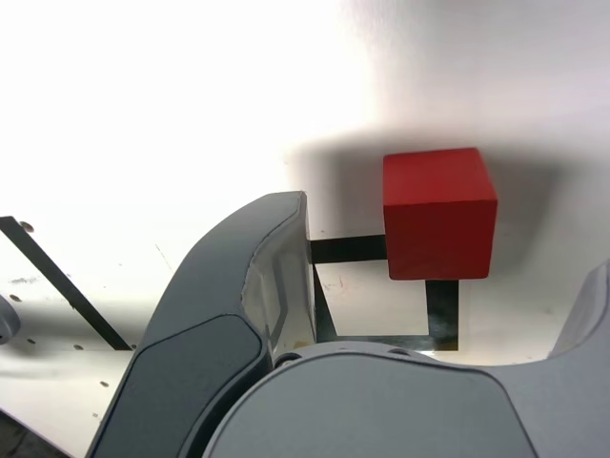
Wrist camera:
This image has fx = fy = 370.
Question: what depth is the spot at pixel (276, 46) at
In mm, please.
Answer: approximately 147 mm

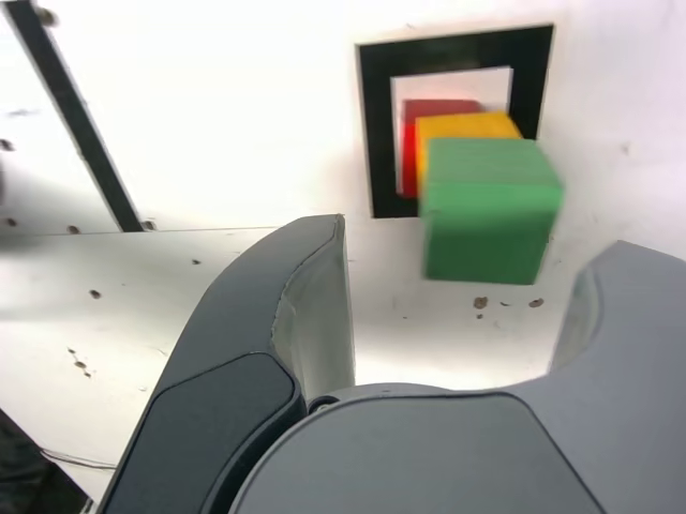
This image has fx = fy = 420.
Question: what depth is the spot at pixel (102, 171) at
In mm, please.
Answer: approximately 284 mm

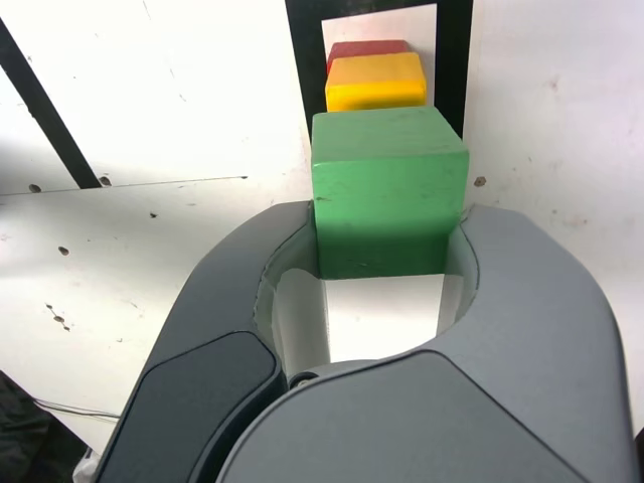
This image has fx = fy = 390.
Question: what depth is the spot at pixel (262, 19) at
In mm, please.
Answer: approximately 217 mm

